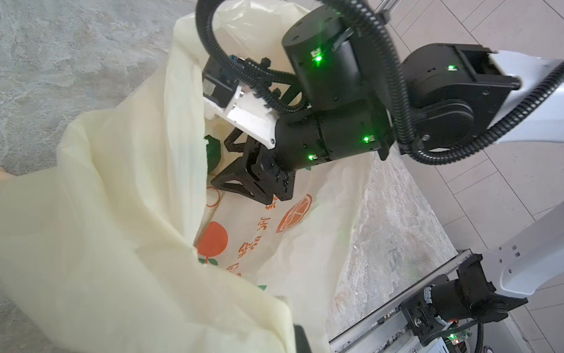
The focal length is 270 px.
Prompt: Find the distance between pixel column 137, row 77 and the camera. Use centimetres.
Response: 40.5 cm.

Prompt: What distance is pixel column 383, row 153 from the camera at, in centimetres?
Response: 21.4 cm.

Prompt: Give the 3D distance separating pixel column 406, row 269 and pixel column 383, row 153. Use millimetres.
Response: 431 mm.

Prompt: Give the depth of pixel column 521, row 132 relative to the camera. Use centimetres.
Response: 21.2 cm.

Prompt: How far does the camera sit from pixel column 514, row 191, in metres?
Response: 0.653 m.

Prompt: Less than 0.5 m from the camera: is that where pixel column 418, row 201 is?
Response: No.

